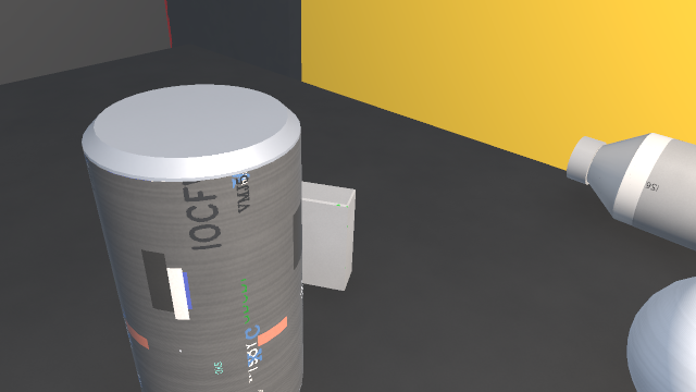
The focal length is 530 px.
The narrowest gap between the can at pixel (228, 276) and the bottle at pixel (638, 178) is 21.4 cm.
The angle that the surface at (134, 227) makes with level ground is 90°.
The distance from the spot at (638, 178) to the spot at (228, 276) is 26.0 cm.
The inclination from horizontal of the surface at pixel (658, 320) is 64°.
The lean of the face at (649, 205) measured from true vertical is 1°.
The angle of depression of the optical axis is 31°.
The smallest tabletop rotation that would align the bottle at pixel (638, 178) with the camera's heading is 48°.
